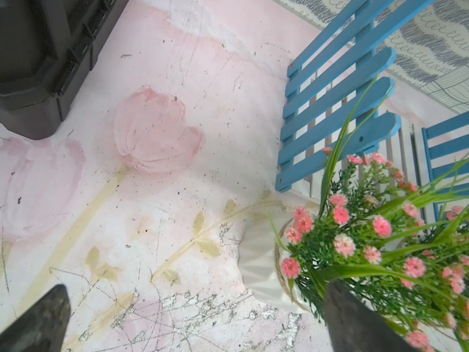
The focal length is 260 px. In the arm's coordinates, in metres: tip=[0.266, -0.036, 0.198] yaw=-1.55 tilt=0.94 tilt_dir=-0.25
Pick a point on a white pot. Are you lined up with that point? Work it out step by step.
White pot: at (257, 262)
Going straight down, the gripper lands at: (132, 284)
Error right in the image ≈ 0.115 m
Error up in the image ≈ 0.018 m
Image right, in the arm's axes = (cos(yaw), sin(yaw)) = (cos(-1.55), sin(-1.55)) = (0.021, -1.000)
Image up, in the arm's axes = (-sin(yaw), cos(yaw)) = (1.000, 0.021)
Move = error right × image right + error up × image up = 0.115 × (0.021, -1.000) + 0.018 × (1.000, 0.021) = (0.020, -0.115) m
Goal = tip + move = (0.266, -0.036) + (0.020, -0.115) = (0.286, -0.151) m
Distance to move = √(0.020² + (-0.115)²) = 0.117 m
Lined up (within 0.02 m)? 0.117 ≥ 0.02, so no
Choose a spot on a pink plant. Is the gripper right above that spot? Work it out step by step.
Pink plant: at (383, 229)
Going straight down, the gripper lands at: (132, 284)
Error right in the image ≈ 0.110 m
Error up in the image ≈ 0.028 m
Image right, in the arm's axes = (cos(yaw), sin(yaw)) = (cos(-1.55), sin(-1.55)) = (0.021, -1.000)
Image up, in the arm's axes = (-sin(yaw), cos(yaw)) = (1.000, 0.021)
Move = error right × image right + error up × image up = 0.110 × (0.021, -1.000) + 0.028 × (1.000, 0.021) = (0.030, -0.109) m
Goal = tip + move = (0.266, -0.036) + (0.030, -0.109) = (0.296, -0.145) m
Distance to move = √(0.030² + (-0.109)²) = 0.113 m
Lined up (within 0.02 m)? 0.113 ≥ 0.02, so no
